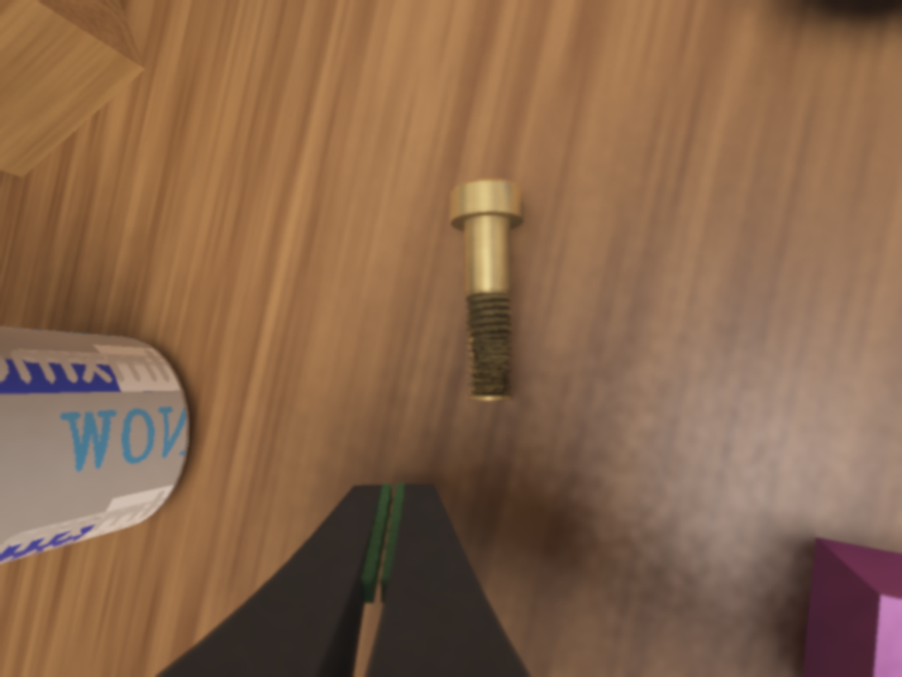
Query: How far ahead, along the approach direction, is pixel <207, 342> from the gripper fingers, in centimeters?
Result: 4.3 cm
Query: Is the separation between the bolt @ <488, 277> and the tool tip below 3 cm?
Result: No
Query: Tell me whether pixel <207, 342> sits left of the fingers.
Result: Yes
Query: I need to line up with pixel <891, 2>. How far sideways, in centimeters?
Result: 9.3 cm to the right
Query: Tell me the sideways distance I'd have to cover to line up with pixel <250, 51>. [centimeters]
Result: 4.3 cm to the left
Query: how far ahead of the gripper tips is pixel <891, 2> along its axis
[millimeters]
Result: 6 mm
